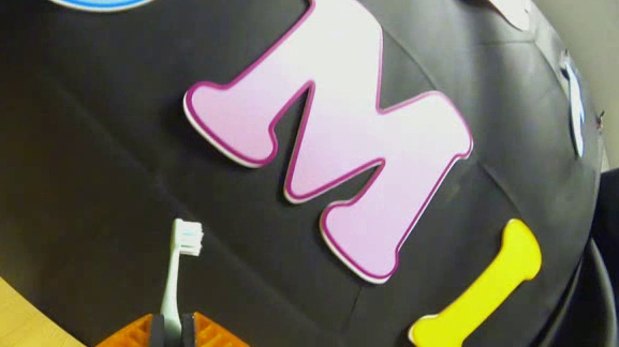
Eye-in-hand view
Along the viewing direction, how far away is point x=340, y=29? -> About 42.2 centimeters from the camera.
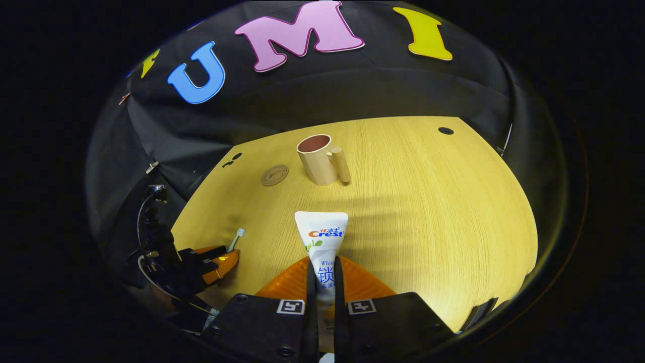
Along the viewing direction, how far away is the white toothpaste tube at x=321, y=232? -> About 14.4 centimeters from the camera.
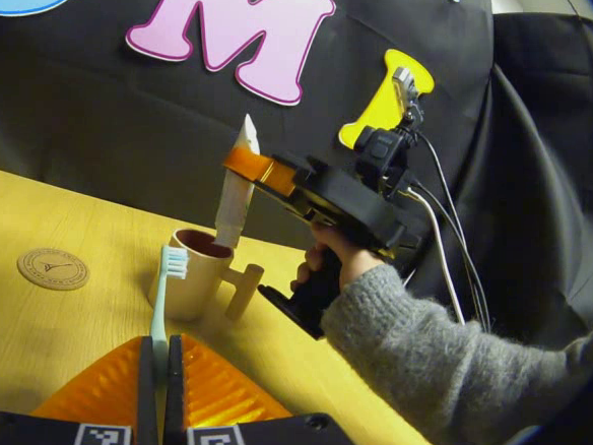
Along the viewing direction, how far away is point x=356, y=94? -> About 68.5 centimeters from the camera.
